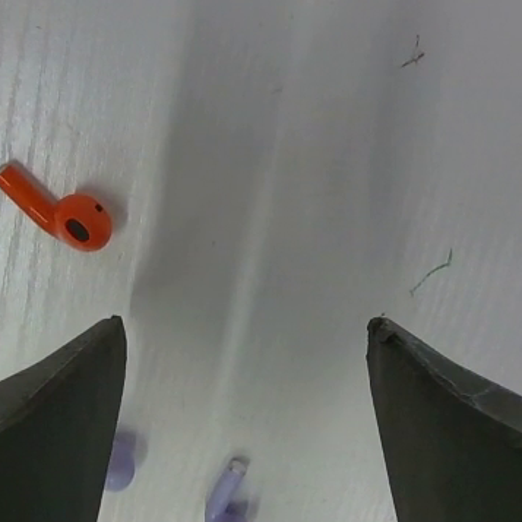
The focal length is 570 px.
From the fingertips, the distance to the earbuds at <59, 209> comes to 5.6 cm.
